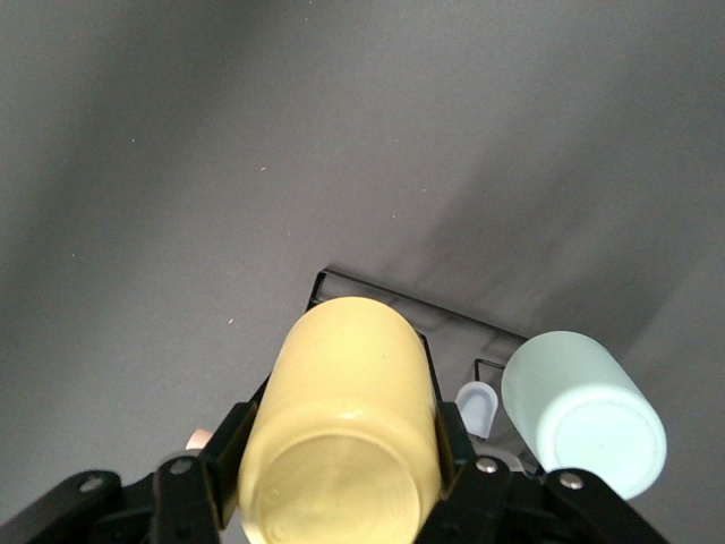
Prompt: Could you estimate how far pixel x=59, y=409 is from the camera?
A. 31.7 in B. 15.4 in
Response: B

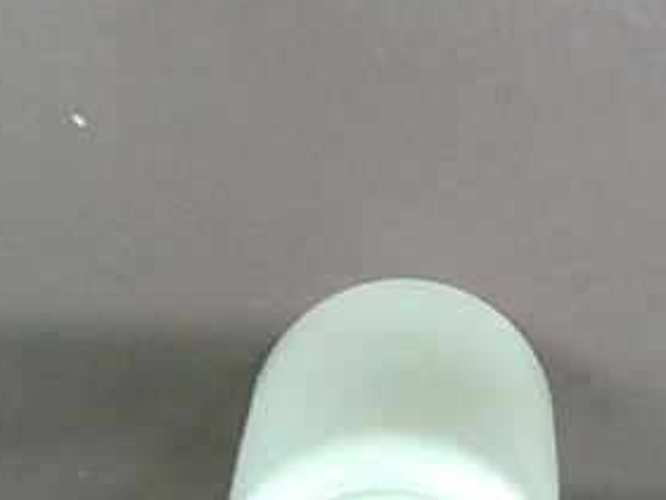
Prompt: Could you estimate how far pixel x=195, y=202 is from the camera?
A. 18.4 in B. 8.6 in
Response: B

